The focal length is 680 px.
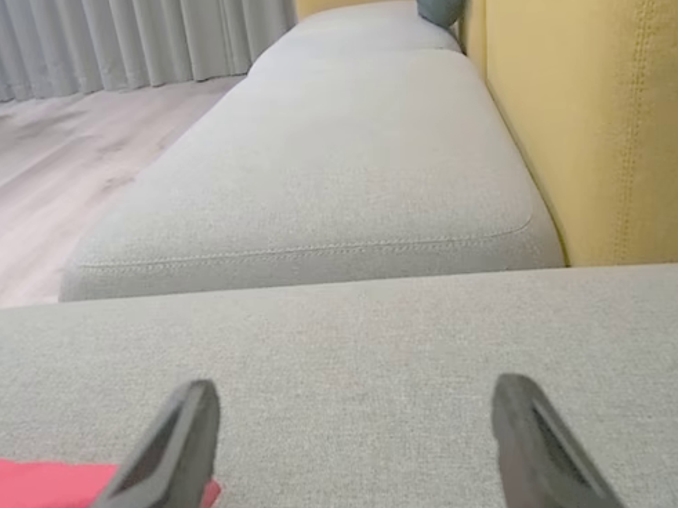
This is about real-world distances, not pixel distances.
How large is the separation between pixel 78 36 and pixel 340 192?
363.2cm

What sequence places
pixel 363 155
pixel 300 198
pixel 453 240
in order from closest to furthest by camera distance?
1. pixel 453 240
2. pixel 300 198
3. pixel 363 155

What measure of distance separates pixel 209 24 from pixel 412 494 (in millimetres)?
3853

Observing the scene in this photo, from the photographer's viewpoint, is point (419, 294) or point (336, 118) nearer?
point (419, 294)

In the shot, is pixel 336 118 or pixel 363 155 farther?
pixel 336 118

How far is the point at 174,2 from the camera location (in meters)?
3.805

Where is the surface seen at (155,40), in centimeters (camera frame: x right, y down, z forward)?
(-99.8, -114.8, 388.1)

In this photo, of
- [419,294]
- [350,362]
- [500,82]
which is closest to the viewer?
[350,362]

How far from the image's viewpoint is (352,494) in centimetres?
30.4

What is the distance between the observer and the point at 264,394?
38.5 centimetres

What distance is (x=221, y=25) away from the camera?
383.6 centimetres

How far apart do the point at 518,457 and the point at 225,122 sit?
1099 millimetres

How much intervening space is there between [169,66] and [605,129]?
11.937 feet

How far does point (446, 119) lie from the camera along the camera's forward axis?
3.350ft

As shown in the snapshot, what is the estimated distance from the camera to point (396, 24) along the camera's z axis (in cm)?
208.1

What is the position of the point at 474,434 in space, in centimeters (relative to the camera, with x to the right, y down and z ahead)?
(6.8, 9.0, 33.1)

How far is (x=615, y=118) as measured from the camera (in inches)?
23.81

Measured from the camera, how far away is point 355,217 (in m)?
0.729

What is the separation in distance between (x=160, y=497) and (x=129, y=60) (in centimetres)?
416.2

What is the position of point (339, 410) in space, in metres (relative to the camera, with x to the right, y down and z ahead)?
(0.000, 0.085, 0.361)

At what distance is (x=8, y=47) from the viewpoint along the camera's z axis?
3971 millimetres

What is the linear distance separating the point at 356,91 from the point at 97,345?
857mm

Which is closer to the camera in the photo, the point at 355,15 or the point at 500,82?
the point at 500,82
